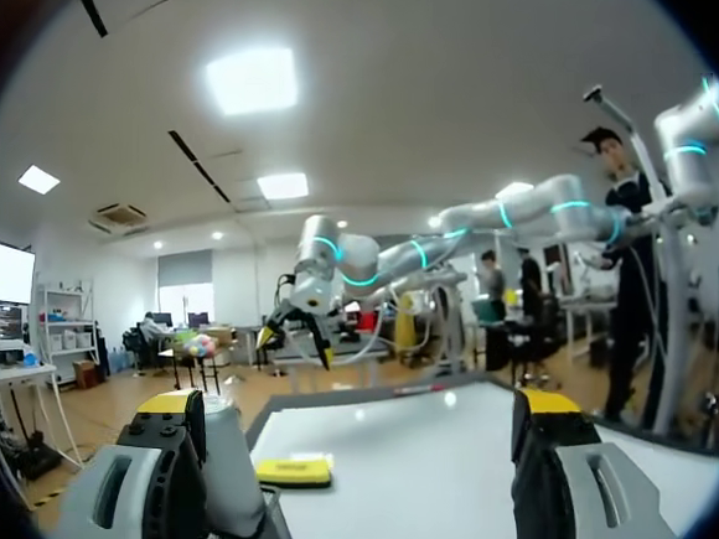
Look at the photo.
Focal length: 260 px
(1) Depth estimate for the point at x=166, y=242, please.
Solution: Approx. 397.3 cm
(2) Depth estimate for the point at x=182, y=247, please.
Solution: Approx. 438.8 cm
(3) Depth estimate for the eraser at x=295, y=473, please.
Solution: Approx. 27.4 cm
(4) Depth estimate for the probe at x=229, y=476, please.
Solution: Approx. 12.1 cm
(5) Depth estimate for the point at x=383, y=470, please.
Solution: Approx. 31.3 cm
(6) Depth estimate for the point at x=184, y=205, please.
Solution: Approx. 308.6 cm
